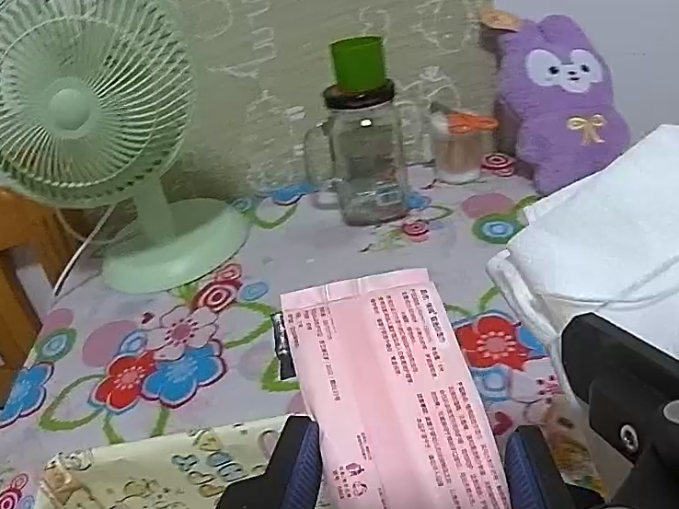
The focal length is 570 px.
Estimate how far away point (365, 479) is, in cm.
11.5
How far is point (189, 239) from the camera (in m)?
0.567
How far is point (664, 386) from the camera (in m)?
0.089
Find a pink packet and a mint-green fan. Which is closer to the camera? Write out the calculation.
Pink packet: pixel (410, 456), depth ~ 11.9 cm
Mint-green fan: pixel (78, 78), depth ~ 36.5 cm
Comparison: 11.9 < 36.5
Closer to the camera: pink packet
